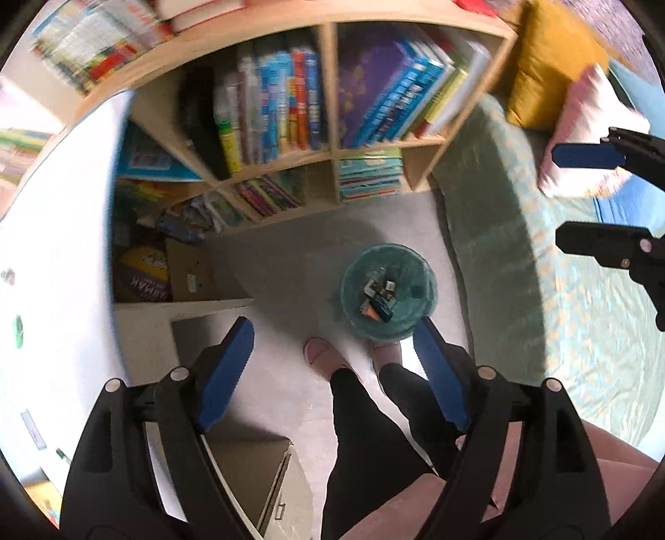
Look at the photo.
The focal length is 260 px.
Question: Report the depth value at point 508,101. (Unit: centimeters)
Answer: 43.3 centimeters from the camera.

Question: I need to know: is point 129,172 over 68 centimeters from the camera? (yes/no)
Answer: No

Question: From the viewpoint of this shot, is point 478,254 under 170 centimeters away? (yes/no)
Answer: Yes

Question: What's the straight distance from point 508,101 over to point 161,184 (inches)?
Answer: 34.1 inches

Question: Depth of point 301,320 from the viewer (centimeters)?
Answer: 85.8 centimeters, roughly.

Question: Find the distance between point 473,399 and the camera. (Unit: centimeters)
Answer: Depth: 6.2 centimeters.

